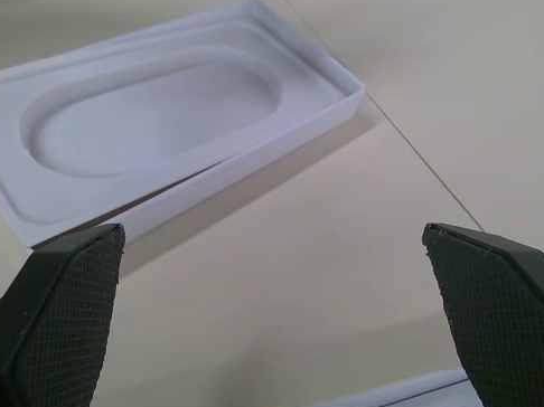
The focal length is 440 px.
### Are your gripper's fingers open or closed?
Open

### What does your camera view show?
A shallow tray-like box with an oval recess lies on a pale surface, with two dark ridged gripper fingers at the sides and part of another object at the bottom edge.

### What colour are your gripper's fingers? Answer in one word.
Black

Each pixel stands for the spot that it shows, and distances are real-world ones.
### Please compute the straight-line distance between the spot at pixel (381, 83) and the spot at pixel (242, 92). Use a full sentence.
Taking depth into account, the spot at pixel (381, 83) and the spot at pixel (242, 92) are 85 mm apart.

